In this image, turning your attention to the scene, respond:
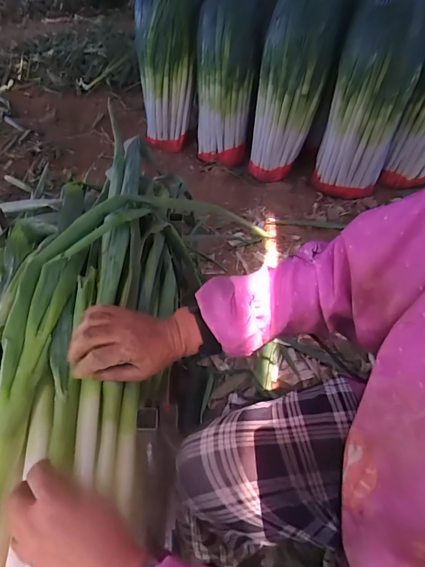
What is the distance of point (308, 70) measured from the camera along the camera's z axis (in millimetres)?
1432

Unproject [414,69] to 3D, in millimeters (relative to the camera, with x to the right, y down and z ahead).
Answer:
(715, -762, 1295)

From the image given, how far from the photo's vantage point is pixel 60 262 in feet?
1.585

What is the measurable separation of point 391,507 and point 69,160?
1.762 m

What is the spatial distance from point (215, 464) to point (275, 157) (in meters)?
1.588

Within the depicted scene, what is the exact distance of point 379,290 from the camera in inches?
13.93

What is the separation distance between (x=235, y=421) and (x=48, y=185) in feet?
4.756

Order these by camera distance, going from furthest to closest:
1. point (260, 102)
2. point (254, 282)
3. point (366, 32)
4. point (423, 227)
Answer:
point (260, 102) > point (366, 32) > point (254, 282) > point (423, 227)

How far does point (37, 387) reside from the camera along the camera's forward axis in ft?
1.386

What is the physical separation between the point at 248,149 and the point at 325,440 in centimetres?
162.8

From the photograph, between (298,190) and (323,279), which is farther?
(298,190)

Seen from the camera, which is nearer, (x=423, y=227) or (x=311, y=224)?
(x=423, y=227)

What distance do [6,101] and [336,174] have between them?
2135 millimetres

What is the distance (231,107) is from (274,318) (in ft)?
4.995

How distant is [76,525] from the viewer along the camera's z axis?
32.1cm

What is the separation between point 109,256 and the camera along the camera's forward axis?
49.5 centimetres

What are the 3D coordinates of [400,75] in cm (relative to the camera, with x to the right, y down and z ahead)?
(67.0, -74.5, 129.8)

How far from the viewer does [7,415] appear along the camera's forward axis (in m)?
0.393

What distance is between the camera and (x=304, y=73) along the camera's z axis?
1.410 meters

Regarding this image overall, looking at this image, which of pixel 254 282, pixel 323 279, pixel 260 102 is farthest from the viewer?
pixel 260 102

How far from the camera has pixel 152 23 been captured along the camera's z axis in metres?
1.508

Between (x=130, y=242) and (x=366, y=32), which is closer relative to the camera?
(x=130, y=242)

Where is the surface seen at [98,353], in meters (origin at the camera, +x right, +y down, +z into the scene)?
(-0.127, 0.077, 0.396)
